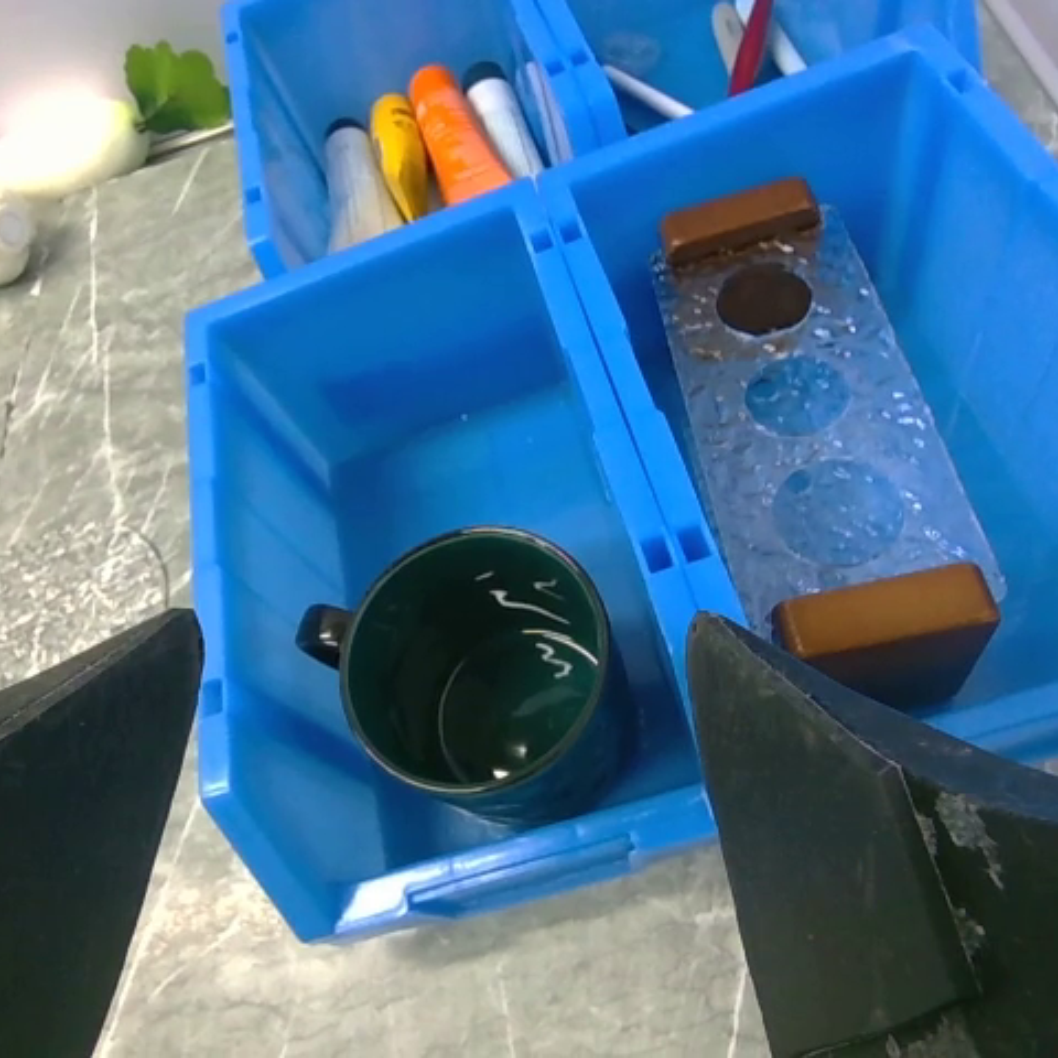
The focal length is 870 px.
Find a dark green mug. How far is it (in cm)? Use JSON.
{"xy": [477, 673], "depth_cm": 35.0}
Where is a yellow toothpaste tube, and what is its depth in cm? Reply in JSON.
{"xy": [400, 155], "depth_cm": 45.7}
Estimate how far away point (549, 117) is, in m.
0.40
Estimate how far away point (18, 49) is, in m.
0.59
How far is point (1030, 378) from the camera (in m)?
0.30
